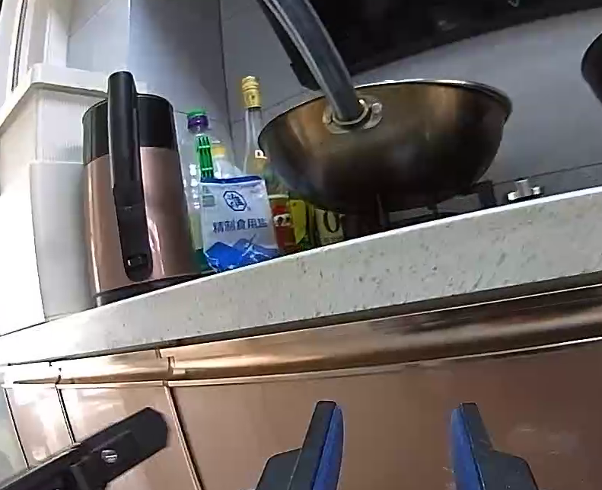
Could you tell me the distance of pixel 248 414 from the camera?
352 mm

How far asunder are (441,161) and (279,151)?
7.42 inches

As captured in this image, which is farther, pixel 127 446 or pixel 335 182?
pixel 335 182

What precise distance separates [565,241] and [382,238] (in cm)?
10.6

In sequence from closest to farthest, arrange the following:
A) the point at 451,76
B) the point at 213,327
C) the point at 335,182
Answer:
the point at 213,327, the point at 335,182, the point at 451,76

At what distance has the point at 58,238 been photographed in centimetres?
57.7

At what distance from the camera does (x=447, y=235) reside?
0.253 meters

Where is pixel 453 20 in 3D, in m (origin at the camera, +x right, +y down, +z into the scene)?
(0.253, -0.413, 0.748)

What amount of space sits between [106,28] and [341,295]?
911 mm

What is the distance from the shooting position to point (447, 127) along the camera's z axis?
480 mm

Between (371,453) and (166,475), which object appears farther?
(166,475)

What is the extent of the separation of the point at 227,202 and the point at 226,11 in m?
0.719

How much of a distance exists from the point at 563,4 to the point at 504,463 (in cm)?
83.5

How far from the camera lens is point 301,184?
58.1 centimetres

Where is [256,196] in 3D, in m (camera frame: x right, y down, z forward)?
(-0.067, -0.071, 0.694)

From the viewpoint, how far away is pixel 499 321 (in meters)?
0.243

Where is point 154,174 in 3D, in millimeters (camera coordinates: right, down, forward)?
(-178, -87, 546)

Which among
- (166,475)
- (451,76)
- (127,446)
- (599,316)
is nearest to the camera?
(127,446)

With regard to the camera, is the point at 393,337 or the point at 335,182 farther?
the point at 335,182

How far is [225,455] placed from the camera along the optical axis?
1.223 ft

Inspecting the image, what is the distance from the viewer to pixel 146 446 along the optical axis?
0.559 feet

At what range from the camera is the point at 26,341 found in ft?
1.912

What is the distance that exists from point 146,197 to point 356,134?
0.247m
